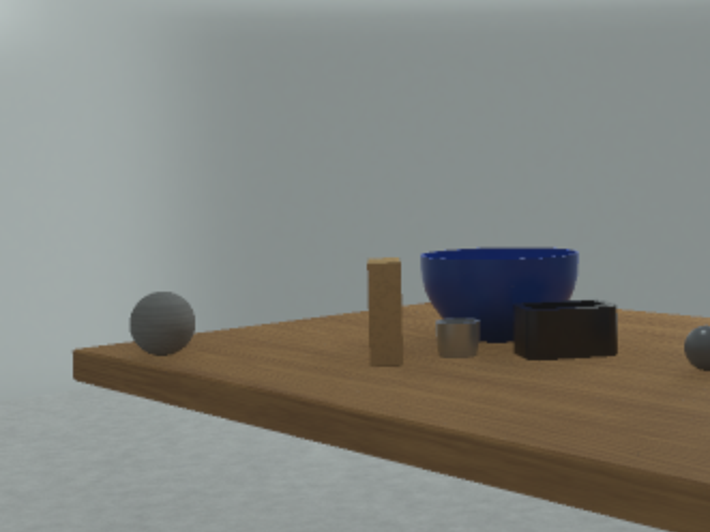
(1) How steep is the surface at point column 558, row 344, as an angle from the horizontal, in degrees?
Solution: about 90°
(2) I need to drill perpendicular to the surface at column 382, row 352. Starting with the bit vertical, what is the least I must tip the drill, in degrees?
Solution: about 90°
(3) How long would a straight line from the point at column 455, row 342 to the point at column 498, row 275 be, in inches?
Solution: about 3.0 inches
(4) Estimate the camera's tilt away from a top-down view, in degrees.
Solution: about 85°
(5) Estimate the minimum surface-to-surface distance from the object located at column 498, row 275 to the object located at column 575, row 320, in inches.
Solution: about 0.5 inches
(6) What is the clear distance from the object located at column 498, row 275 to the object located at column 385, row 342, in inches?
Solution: about 2.2 inches
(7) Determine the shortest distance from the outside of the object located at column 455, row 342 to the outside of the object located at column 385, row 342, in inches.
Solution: about 1.1 inches
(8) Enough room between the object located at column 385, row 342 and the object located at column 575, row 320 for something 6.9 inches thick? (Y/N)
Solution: N
